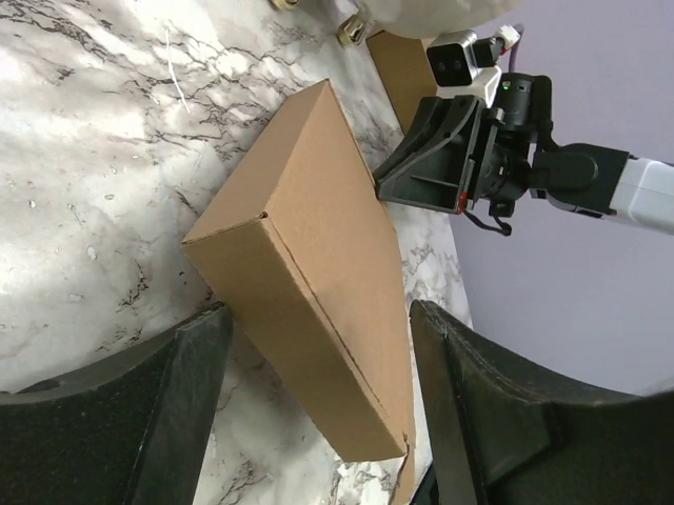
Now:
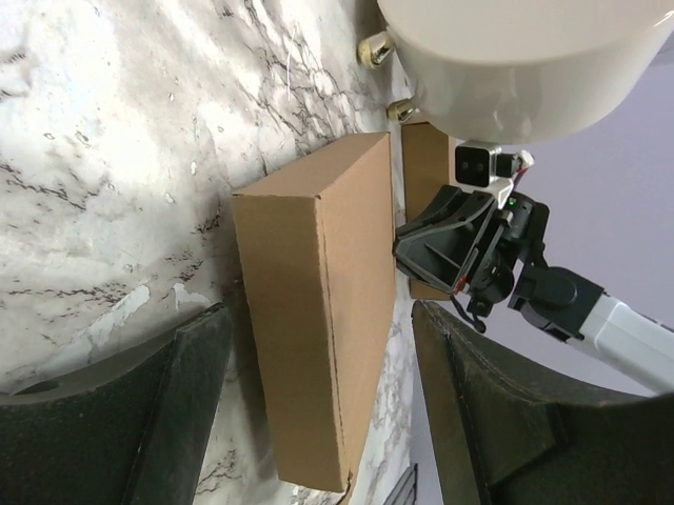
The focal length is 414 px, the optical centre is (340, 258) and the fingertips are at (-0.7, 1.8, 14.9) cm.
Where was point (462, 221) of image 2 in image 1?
[447, 137]
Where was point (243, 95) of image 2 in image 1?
[125, 145]
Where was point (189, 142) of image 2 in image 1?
[75, 233]
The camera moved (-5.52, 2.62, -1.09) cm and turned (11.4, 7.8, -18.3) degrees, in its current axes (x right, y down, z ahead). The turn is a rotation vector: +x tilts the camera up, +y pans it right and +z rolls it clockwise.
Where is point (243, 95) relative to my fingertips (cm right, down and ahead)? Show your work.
Match in image 1: (125, 145)
Lens distortion: small
With the camera's turn undone = (125, 145) rotated by (-11.4, -7.8, 18.3) degrees = (98, 152)
Shift in x = 98 - 243 = -145 px
Pixels from centre = 98 - 340 = -242 px
Depth = (focal length × move right - pixels from centre × move ahead) / shift = (414 × (-5.52) - (-242) × (-1.09)) / (-145) = (-2285.28 - 263.78) / (-145) = -2549.06 / (-145) = 17.6 cm
Right of the camera = (x - centre x) × depth / focal length = (243 - 340) × 17.6 / 414 = -4.1 cm
Down from the camera = (y - centre y) × depth / focal length = (95 - 258) × 17.6 / 414 = -6.9 cm
Offset = (right, down, depth) - fingertips = (-4.1, -6.9, 17.6) - (-0.7, 1.8, 14.9) = (-3.4, -8.7, 2.7) cm
Between the fingers? no
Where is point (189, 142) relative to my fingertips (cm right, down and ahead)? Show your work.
Match in image 1: (75, 233)
Lens distortion: small
With the camera's turn undone = (75, 233) rotated by (-11.4, -7.8, 18.3) degrees = (3, 217)
Shift in x = 3 - 189 = -186 px
Pixels from centre = 3 - 340 = -337 px
Depth = (focal length × move right - pixels from centre × move ahead) / shift = (414 × (-5.52) - (-337) × (-1.09)) / (-186) = (-2285.28 - 367.33) / (-186) = -2652.61 / (-186) = 14.3 cm
Right of the camera = (x - centre x) × depth / focal length = (189 - 340) × 14.3 / 414 = -5.2 cm
Down from the camera = (y - centre y) × depth / focal length = (142 - 258) × 14.3 / 414 = -4.0 cm
Offset = (right, down, depth) - fingertips = (-5.2, -4.0, 14.3) - (-0.7, 1.8, 14.9) = (-4.5, -5.8, -0.6) cm
Between the fingers? no
